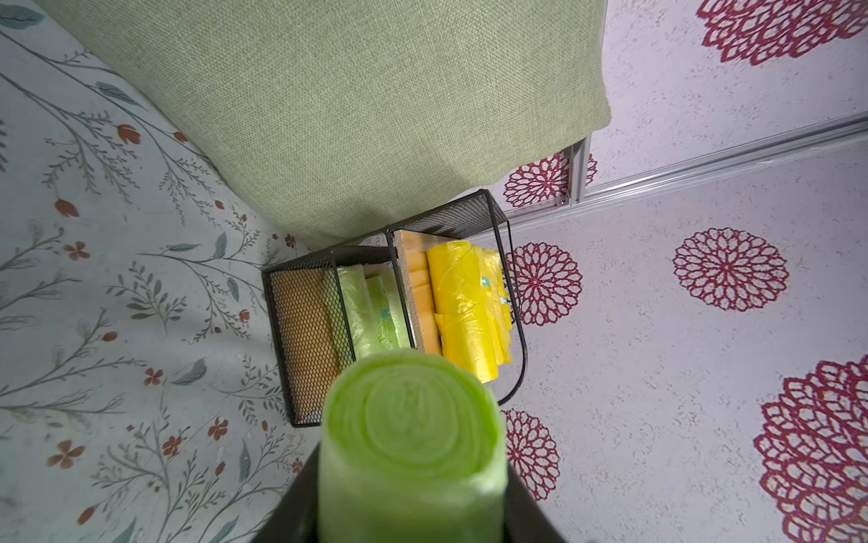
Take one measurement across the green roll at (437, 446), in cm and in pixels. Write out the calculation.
True span ≈ 3.8 cm
Endpoints: (320, 446), (505, 446)
Span in pixels = 505 - 320 = 185 px
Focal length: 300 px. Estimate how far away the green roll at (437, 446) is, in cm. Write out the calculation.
Depth = focal length * true span / span in pixels = 300 * 3.8 / 185 = 6.2 cm
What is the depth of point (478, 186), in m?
0.345
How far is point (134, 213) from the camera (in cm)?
22.7
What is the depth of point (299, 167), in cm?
25.6
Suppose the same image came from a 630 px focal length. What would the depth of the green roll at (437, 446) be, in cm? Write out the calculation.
Depth = focal length * true span / span in pixels = 630 * 3.8 / 185 = 12.9 cm
